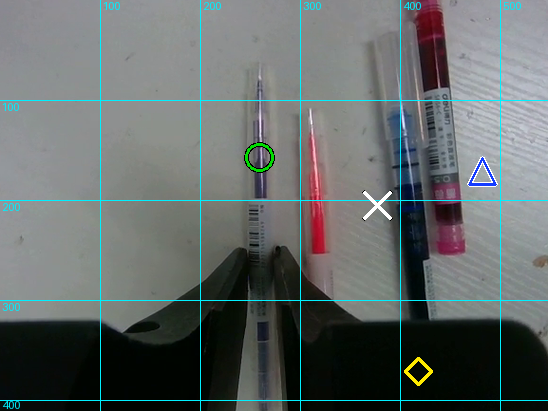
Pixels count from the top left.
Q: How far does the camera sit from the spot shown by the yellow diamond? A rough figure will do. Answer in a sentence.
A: It's roughly 31 mm from the lens.
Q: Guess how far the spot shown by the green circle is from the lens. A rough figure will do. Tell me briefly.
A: Estimated at 150 mm.
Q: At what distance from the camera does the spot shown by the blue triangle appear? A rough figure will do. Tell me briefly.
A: Close to 135 mm.
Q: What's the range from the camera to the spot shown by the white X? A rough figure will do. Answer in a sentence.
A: That's 142 mm.
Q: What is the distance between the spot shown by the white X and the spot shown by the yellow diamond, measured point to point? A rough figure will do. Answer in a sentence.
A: I get 116 mm.
